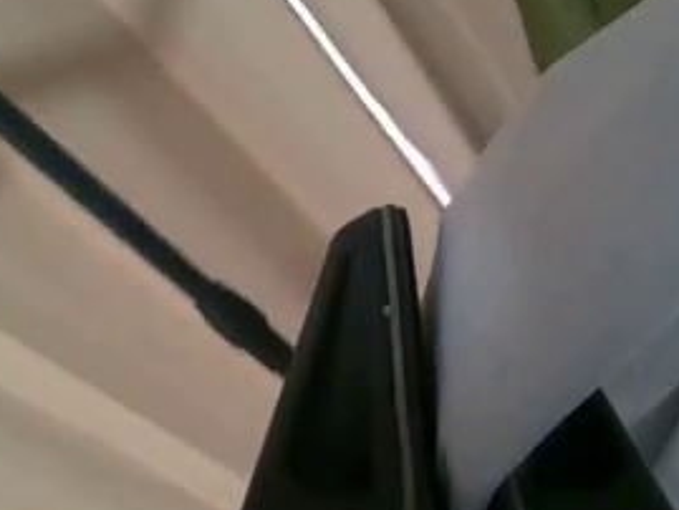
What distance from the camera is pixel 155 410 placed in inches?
35.81

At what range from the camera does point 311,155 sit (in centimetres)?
75.8

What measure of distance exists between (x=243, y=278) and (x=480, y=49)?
1.031ft

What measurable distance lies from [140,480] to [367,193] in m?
0.510

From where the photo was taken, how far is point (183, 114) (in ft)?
2.378

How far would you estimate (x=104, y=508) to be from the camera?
106.2cm

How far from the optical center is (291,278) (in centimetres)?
86.9

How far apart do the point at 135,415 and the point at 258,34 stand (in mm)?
455

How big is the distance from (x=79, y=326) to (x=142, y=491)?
1.120 feet

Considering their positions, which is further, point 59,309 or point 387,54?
point 59,309

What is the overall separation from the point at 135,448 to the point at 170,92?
0.469m

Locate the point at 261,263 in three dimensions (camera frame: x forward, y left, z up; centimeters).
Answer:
(83.4, 8.0, -1.0)

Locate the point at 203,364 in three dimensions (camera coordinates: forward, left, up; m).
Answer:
(0.933, 0.154, -0.124)

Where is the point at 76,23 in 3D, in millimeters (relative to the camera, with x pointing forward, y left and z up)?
(634, 199, 174)

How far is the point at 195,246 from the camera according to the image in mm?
775

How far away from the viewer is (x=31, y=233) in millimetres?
751

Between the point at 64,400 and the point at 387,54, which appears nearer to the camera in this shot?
the point at 387,54

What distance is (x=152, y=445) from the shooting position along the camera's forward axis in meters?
0.968

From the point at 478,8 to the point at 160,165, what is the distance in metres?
0.304

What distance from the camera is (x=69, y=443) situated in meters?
0.961
